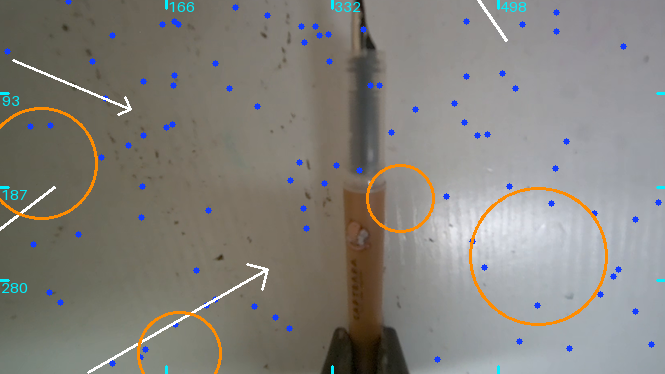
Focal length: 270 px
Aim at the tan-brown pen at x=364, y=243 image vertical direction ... Up.
